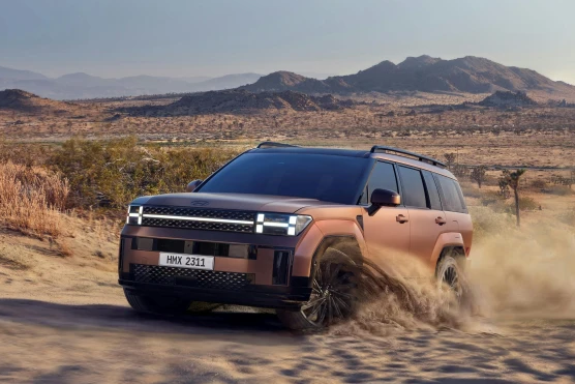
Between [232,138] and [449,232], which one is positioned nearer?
[449,232]

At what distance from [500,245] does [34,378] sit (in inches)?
493

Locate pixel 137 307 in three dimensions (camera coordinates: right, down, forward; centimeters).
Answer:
(-145, 111, 807)

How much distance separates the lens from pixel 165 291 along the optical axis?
284 inches

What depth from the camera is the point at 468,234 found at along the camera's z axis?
32.5ft

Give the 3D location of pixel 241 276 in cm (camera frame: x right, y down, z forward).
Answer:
(-38, 70, 692)

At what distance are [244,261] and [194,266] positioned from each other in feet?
1.51

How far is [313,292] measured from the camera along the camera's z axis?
287 inches

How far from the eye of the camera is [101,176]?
1725 centimetres

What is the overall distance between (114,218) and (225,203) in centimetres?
954

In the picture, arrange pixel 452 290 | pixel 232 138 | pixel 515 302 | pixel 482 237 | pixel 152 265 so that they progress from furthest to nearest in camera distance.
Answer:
1. pixel 232 138
2. pixel 482 237
3. pixel 515 302
4. pixel 452 290
5. pixel 152 265

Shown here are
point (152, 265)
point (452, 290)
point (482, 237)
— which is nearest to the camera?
point (152, 265)

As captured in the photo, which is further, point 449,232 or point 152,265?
point 449,232

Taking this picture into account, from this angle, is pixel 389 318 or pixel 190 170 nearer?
pixel 389 318

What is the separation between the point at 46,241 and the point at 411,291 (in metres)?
6.79

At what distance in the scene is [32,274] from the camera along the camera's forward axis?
36.0ft

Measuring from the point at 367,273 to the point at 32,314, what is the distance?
3116 mm

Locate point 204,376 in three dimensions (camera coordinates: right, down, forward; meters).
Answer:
(-0.55, 1.22, 5.58)

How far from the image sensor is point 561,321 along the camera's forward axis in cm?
956

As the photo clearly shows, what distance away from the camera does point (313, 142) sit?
66.5 meters

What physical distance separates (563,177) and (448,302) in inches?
1519

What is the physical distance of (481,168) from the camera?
43276mm

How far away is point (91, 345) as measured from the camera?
21.0ft
